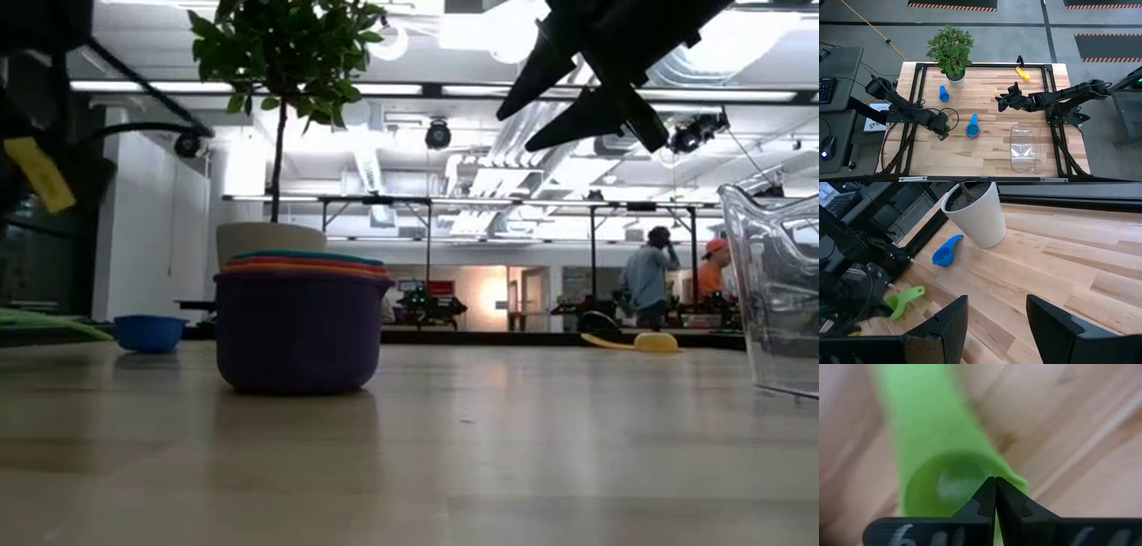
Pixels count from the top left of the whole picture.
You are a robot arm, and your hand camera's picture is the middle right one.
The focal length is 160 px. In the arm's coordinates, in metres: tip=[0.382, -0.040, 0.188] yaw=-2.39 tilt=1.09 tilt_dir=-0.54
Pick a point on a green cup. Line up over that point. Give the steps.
Green cup: pixel (902, 302)
Where the gripper would land: (1050, 356)
Error right in the image ≈ -0.333 m
Error up in the image ≈ 0.152 m
Image right, in the arm's axes = (cos(yaw), sin(yaw)) = (cos(-2.39), sin(-2.39)) = (-0.731, -0.683)
Image up, in the arm's axes = (-sin(yaw), cos(yaw)) = (0.683, -0.731)
Move = error right · image right + error up · image up = -0.333 · (-0.731, -0.683) + 0.152 · (0.683, -0.731) = (0.347, 0.116) m
Target = tip + move = (0.382, -0.040) + (0.347, 0.116) = (0.729, 0.076) m
Distance to move = √(0.347² + 0.116²) = 0.366 m
Lined up before the move (within 0.02 m)? 0.366 ≥ 0.02, so no
